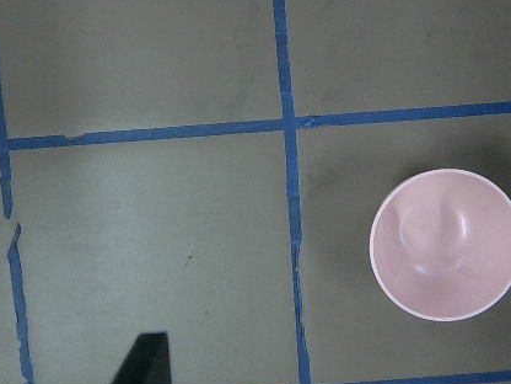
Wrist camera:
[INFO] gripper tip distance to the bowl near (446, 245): 343 millimetres
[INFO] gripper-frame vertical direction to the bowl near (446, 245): down
